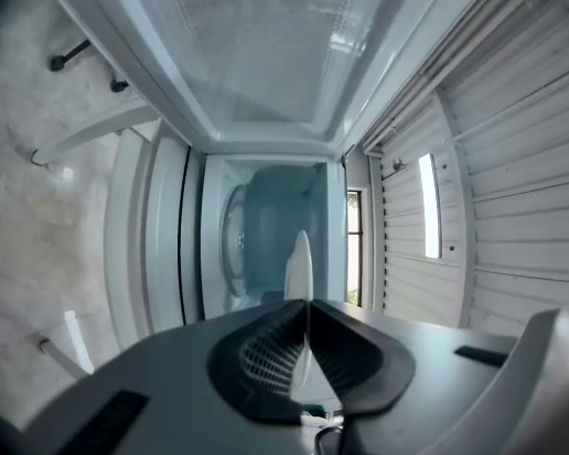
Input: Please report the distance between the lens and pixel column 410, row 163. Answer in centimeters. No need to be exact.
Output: 206 cm
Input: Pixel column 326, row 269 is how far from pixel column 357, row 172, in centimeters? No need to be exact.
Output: 341 cm
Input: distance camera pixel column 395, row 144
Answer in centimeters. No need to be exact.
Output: 239 cm
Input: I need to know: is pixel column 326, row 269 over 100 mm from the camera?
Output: yes
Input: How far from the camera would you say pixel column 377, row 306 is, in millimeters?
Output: 2822 mm
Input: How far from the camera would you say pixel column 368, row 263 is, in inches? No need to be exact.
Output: 118 in
